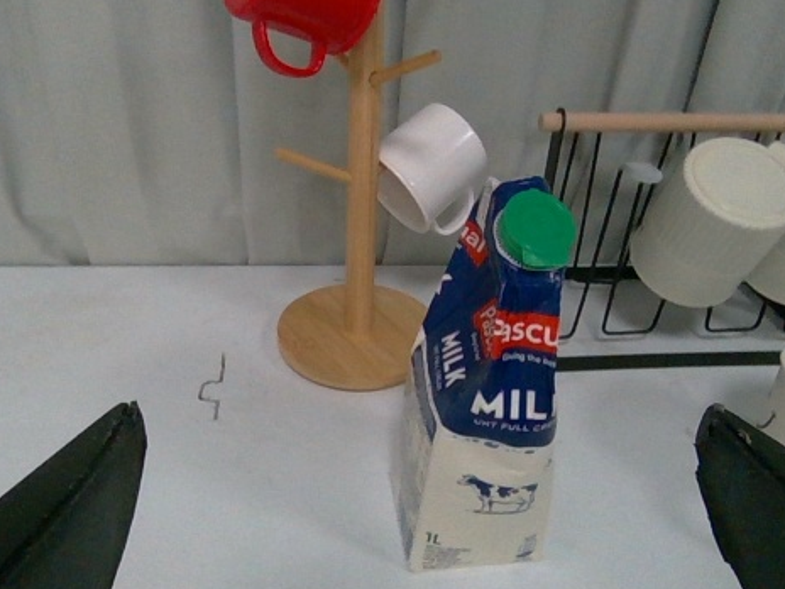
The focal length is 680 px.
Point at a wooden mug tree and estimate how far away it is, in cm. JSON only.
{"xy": [344, 334], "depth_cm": 52.7}
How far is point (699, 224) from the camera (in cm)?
43.0
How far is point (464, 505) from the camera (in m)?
0.33
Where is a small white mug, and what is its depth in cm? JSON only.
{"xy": [716, 215], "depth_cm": 41.7}
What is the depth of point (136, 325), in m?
0.56
